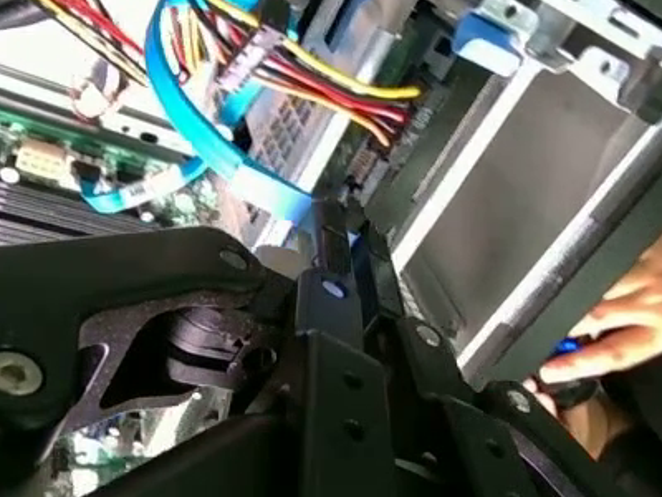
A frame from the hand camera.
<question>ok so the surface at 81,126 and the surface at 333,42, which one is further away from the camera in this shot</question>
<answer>The surface at 81,126.</answer>
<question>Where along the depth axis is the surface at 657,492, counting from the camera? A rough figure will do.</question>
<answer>69 cm.</answer>
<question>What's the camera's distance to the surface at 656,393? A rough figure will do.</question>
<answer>71 cm.</answer>
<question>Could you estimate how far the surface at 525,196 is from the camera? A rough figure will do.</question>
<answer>26 cm.</answer>
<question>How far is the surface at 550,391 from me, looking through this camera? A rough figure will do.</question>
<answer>48 cm.</answer>
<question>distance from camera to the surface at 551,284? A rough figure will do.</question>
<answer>22 cm.</answer>
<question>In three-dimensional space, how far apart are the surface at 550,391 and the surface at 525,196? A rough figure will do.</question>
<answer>27 cm.</answer>
